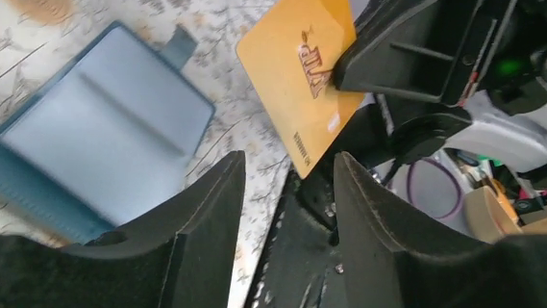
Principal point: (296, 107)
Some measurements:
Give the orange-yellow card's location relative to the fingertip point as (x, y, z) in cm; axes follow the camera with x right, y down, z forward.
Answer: (0.3, -4.2, -0.4)
